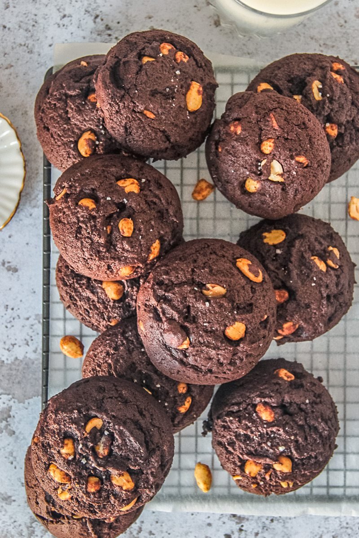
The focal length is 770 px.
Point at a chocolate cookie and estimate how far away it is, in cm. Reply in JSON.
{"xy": [206, 312], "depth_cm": 39.7}
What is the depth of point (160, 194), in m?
0.42
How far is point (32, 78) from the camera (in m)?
0.53
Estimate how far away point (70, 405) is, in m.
0.41
